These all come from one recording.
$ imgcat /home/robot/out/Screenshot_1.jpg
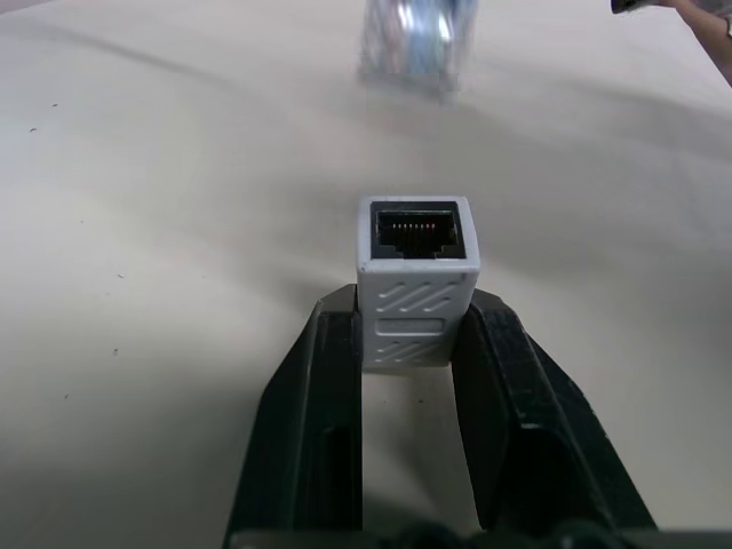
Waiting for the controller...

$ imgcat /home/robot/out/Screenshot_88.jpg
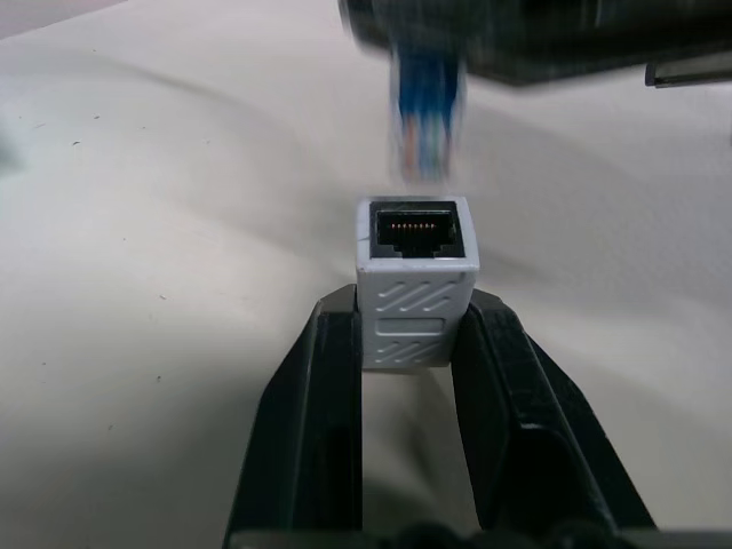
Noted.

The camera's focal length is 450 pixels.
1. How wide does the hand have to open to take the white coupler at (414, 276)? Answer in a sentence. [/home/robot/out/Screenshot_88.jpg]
I'd put it at 0.021 meters.
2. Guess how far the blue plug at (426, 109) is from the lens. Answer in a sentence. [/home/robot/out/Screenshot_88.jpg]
The camera is 0.074 meters from the blue plug at (426, 109).
